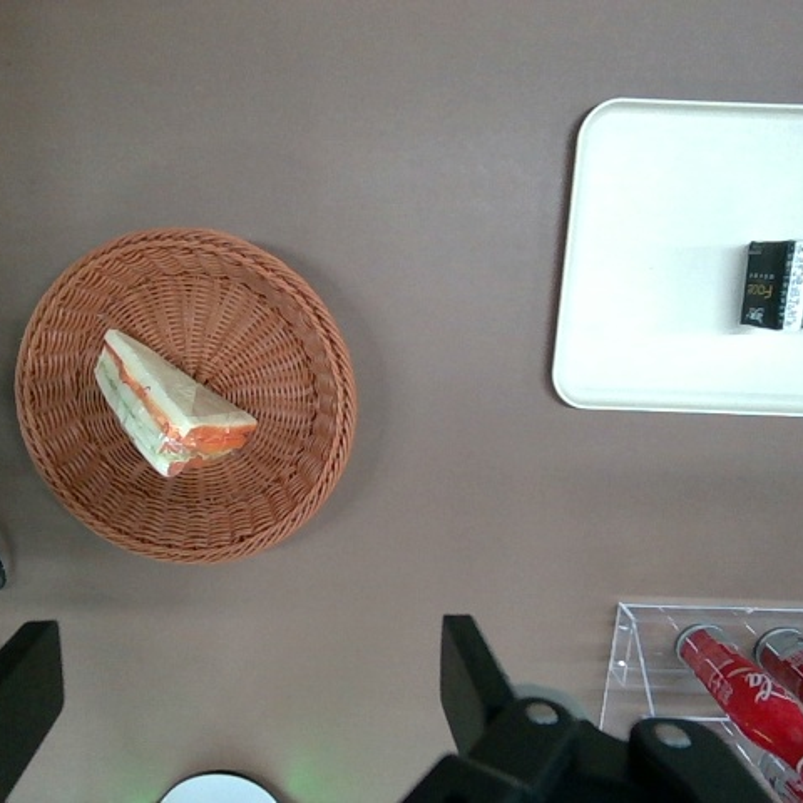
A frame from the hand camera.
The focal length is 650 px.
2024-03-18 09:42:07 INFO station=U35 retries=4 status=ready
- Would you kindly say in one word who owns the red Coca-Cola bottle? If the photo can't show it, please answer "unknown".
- Unknown
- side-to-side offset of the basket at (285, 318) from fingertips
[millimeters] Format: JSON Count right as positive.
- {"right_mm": -35}
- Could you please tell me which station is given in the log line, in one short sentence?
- The station in the log line is U35.
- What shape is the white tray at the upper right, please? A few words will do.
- Rectangular with rounded corners
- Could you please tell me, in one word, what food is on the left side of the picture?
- Sandwich
